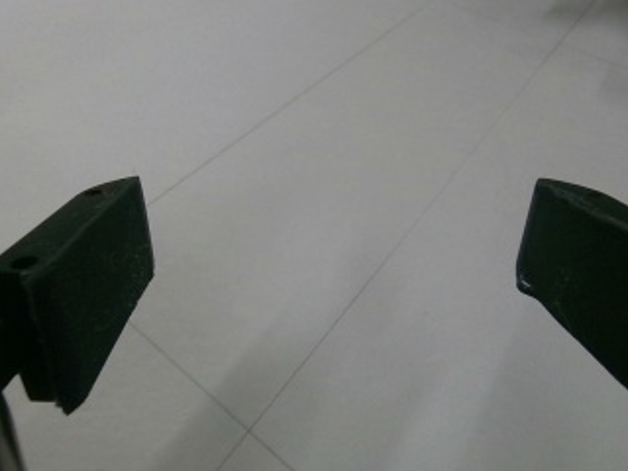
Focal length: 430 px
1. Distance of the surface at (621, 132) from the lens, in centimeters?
22.9 cm
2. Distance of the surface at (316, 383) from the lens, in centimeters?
13.3 cm
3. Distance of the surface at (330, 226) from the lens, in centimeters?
17.3 cm
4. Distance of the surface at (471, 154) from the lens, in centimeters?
20.9 cm
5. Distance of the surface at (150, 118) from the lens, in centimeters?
20.5 cm
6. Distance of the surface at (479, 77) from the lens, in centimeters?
25.2 cm
